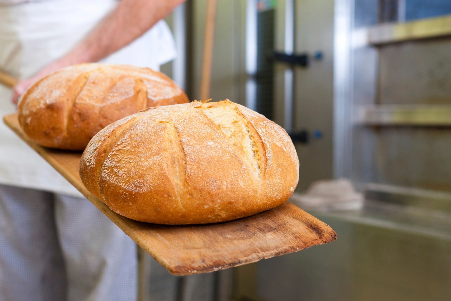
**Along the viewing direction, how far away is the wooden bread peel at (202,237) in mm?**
approx. 709 mm

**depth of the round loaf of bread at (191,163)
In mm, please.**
approx. 729 mm

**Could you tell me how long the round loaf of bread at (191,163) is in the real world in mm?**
approx. 284 mm

